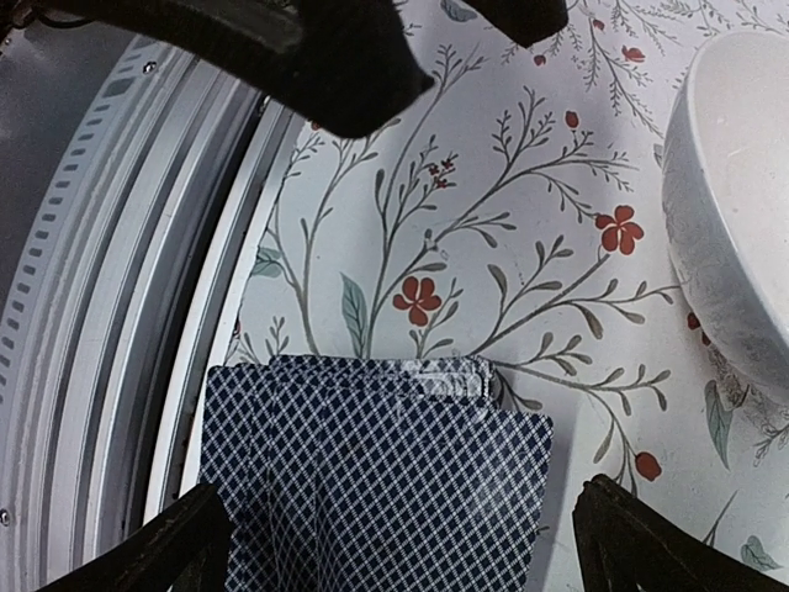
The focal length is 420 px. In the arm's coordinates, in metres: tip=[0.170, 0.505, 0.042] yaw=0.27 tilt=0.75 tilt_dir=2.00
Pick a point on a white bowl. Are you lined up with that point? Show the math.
White bowl: pixel (727, 138)
Where the gripper would land if lowered straight down: (404, 505)
Error right in the image ≈ 0.114 m
Error up in the image ≈ 0.101 m
Image right, in the arm's axes = (cos(yaw), sin(yaw)) = (cos(0.27), sin(0.27)) = (0.964, 0.267)
Image up, in the arm's axes = (-sin(yaw), cos(yaw)) = (-0.267, 0.964)
Move = error right · image right + error up · image up = 0.114 · (0.964, 0.267) + 0.101 · (-0.267, 0.964) = (0.083, 0.128) m
Target = tip + move = (0.170, 0.505) + (0.083, 0.128) = (0.253, 0.633) m
Length of the move = √(0.083² + 0.128²) = 0.153 m
Lined up (within 0.02 m)? 0.153 ≥ 0.02, so no
